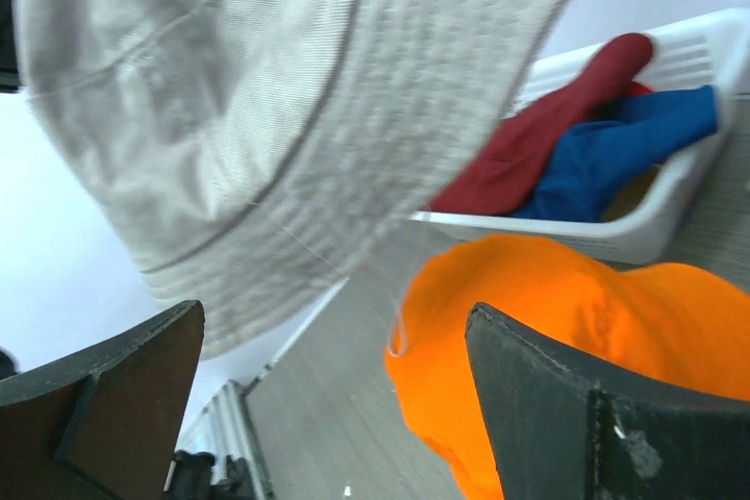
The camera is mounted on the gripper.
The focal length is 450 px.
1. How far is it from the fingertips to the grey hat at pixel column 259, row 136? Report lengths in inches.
2.8 inches from the fingertips.
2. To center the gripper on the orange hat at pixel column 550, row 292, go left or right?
Right!
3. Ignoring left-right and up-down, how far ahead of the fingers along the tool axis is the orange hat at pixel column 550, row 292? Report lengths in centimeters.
4.3 centimeters more.
